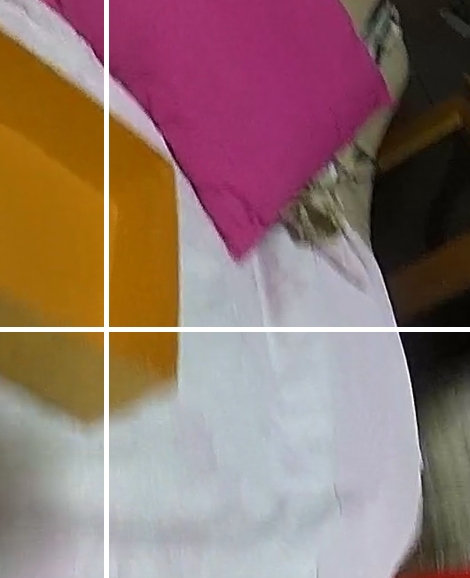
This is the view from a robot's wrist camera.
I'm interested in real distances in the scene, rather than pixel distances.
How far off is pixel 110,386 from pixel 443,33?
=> Around 481.5cm.
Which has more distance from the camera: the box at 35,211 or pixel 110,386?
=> The box at 35,211.
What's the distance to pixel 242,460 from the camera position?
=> Around 42.7cm.
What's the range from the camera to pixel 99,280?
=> Around 35.2cm.
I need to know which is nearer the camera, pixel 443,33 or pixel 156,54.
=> Pixel 156,54.
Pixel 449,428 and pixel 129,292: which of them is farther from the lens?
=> Pixel 449,428.
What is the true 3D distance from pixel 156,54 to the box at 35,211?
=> Around 30.2cm.
